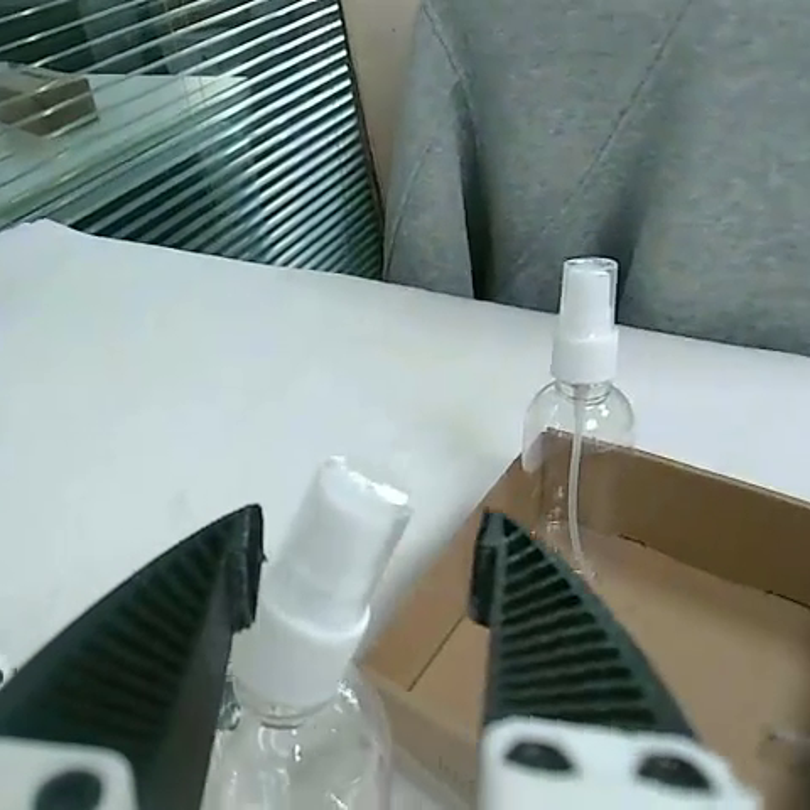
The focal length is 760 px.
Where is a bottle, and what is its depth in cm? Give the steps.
Location: (581, 417)
Opposite edges: (531, 401), (633, 426)
Span in the image = sqrt((633 - 531)^2 + (426 - 401)^2) = 105 px
True span ≈ 3.7 cm
Depth = focal length * true span / span in the image = 760 * 3.7 / 105 = 26.8 cm
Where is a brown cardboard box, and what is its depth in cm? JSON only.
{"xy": [724, 574], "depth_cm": 31.7}
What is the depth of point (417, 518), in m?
0.37
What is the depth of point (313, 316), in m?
0.53
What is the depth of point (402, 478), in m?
0.40
